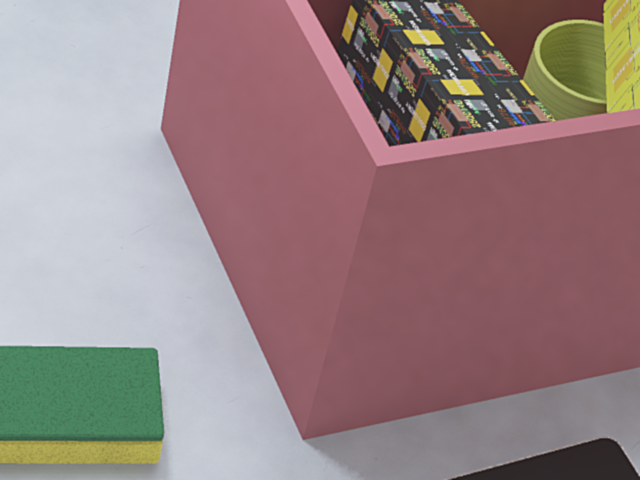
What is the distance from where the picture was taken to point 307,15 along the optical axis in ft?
3.094

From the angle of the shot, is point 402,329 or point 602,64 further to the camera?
point 602,64

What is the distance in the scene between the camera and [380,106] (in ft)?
3.606

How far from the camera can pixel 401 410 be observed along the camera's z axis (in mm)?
1047

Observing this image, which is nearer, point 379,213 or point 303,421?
point 379,213

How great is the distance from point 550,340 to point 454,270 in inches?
4.57

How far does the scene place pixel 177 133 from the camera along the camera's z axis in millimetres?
1154

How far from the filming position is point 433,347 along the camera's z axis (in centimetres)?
101.1

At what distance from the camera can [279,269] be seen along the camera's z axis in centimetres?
102.1

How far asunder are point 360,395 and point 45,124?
11.74 inches

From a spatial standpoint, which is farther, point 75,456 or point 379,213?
point 75,456

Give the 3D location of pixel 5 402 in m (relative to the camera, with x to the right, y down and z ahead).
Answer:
(-0.170, 0.088, 0.980)

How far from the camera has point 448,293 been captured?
0.977 m

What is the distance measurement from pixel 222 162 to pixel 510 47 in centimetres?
25.9

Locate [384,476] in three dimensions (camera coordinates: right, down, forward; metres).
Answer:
(0.036, 0.133, 1.024)

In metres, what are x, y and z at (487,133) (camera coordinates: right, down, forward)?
(0.083, -0.053, 0.904)

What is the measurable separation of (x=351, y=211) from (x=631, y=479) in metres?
0.258

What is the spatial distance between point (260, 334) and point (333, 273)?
5.26 inches

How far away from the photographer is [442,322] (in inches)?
39.19

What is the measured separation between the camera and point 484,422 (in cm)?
106.3

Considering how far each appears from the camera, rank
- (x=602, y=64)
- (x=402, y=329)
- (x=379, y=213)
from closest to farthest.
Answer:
(x=379, y=213), (x=402, y=329), (x=602, y=64)

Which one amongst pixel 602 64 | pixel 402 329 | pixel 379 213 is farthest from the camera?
pixel 602 64

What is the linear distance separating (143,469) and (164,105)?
10.75 inches
